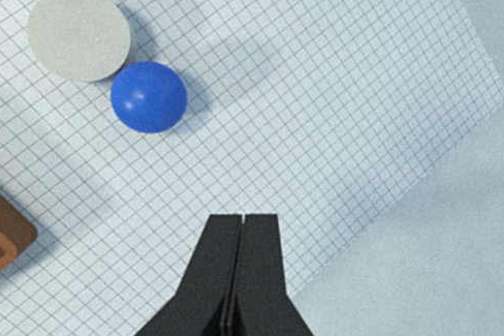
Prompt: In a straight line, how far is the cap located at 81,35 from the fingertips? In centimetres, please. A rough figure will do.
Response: 16 cm

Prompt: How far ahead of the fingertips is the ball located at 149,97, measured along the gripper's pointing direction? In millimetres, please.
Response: 99 mm

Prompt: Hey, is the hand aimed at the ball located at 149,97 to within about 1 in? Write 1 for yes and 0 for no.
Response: 0

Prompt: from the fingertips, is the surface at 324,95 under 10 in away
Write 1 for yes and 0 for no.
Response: 1

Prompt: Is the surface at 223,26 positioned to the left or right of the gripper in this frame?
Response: left

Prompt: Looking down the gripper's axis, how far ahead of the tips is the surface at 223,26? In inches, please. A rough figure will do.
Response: 6 in

